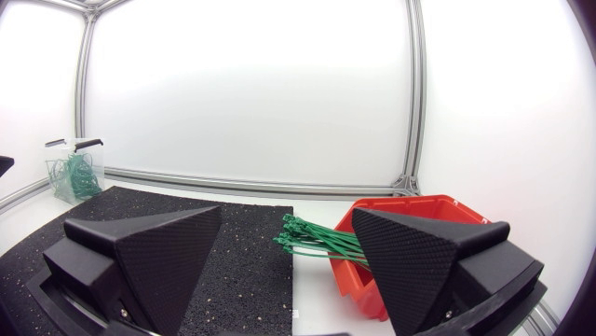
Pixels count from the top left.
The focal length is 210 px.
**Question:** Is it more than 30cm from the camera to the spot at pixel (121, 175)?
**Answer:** Yep

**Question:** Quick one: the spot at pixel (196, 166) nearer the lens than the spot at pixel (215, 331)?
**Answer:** Nope

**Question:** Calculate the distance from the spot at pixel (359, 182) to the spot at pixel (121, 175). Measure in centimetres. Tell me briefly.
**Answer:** Approximately 85.7cm.

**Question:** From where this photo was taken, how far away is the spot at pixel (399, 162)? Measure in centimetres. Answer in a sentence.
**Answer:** I'd estimate 62.4cm.

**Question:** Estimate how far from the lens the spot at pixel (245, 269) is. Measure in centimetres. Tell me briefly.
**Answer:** Approximately 29.1cm.

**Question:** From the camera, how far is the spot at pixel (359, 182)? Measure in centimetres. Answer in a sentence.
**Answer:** That's 64.1cm.

